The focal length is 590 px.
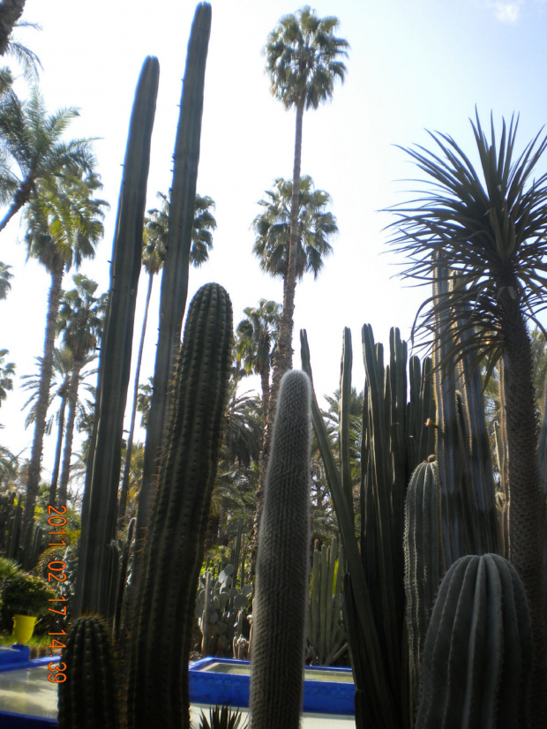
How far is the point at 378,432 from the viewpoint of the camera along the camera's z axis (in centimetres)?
497

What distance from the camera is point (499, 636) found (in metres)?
2.48

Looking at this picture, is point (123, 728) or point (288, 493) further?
point (288, 493)

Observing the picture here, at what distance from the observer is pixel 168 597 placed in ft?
10.1

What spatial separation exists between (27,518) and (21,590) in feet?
25.6

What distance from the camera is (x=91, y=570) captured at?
435 cm

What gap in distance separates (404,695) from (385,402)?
2247 millimetres

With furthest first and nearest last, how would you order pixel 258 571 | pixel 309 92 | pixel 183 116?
1. pixel 309 92
2. pixel 183 116
3. pixel 258 571

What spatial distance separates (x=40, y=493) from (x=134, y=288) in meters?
36.2

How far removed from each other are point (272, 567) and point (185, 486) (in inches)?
27.0

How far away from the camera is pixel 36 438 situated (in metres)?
18.1

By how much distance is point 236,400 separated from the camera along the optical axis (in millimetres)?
27672

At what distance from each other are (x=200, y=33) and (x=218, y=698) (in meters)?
7.00

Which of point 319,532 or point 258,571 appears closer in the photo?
point 258,571

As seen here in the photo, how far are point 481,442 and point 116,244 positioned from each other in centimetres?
345

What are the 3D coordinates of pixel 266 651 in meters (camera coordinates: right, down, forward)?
(-0.04, 1.58, 3.22)

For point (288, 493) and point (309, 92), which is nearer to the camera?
point (288, 493)

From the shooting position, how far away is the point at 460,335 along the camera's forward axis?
13.7ft

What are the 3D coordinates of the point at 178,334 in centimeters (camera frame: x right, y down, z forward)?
(-80, -26, 495)

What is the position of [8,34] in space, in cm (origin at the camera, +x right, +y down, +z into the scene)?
(-407, -506, 900)

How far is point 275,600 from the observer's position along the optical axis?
10.8 feet

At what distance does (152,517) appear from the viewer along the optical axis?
11.0 ft

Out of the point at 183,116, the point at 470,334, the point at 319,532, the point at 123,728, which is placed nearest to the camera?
the point at 123,728
